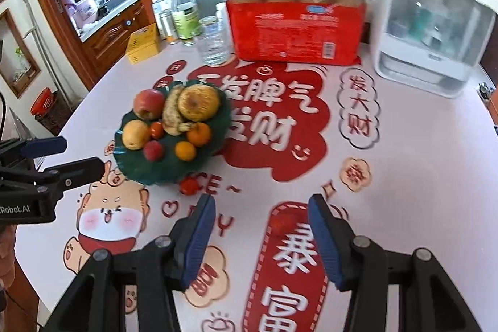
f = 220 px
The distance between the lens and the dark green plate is 337 millimetres.
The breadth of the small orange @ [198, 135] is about 35 millimetres.
